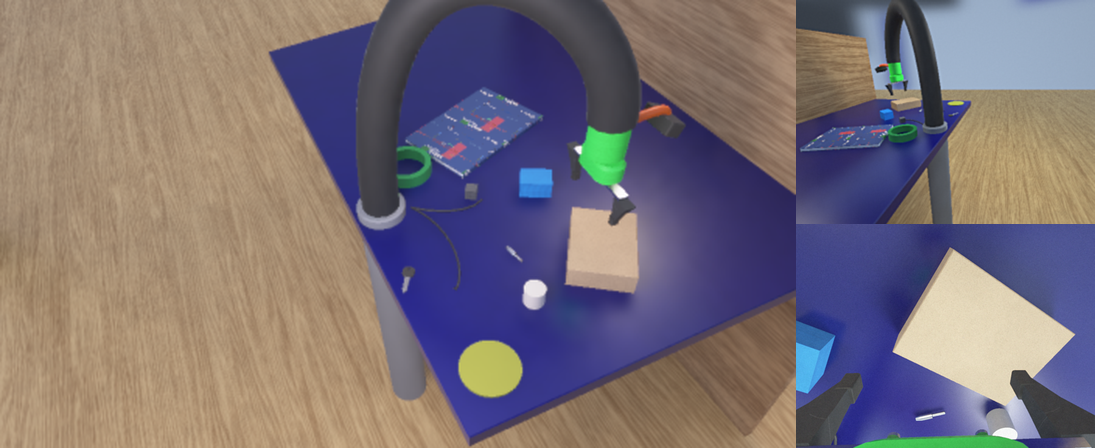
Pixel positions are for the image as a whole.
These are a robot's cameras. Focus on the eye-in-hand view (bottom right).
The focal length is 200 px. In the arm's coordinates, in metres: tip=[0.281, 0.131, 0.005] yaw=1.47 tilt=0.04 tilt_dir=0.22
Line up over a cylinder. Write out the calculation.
Cylinder: pixel (1000, 424)
Going straight down, the gripper lands at: (936, 344)
Error right in the image ≈ 0.081 m
Error up in the image ≈ -0.124 m
Image right, in the arm's axes = (cos(yaw), sin(yaw)) = (cos(1.47), sin(1.47)) = (0.101, 0.995)
Image up, in the arm's axes = (-sin(yaw), cos(yaw)) = (-0.995, 0.101)
Move = error right * image right + error up * image up = 0.081 * (0.101, 0.995) + (-0.124) * (-0.995, 0.101) = (0.132, 0.068) m
Goal = tip + move = (0.281, 0.131) + (0.132, 0.068) = (0.413, 0.199) m
Length of the move = sqrt(0.132^2 + 0.068^2) = 0.148 m
Lined up before moving (within 0.02 m)? 0.148 >= 0.02, so no
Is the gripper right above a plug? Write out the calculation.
Plug: pixel (928, 415)
Going straight down, the gripper lands at: (936, 344)
Error right in the image ≈ -0.012 m
Error up in the image ≈ -0.125 m
Image right, in the arm's axes = (cos(yaw), sin(yaw)) = (cos(1.47), sin(1.47)) = (0.101, 0.995)
Image up, in the arm's axes = (-sin(yaw), cos(yaw)) = (-0.995, 0.101)
Move = error right * image right + error up * image up = -0.012 * (0.101, 0.995) + (-0.125) * (-0.995, 0.101) = (0.123, -0.025) m
Goal = tip + move = (0.281, 0.131) + (0.123, -0.025) = (0.404, 0.106) m
Length of the move = sqrt(0.123^2 + (-0.025)^2) = 0.126 m
Lined up (within 0.02 m)? 0.126 >= 0.02, so no
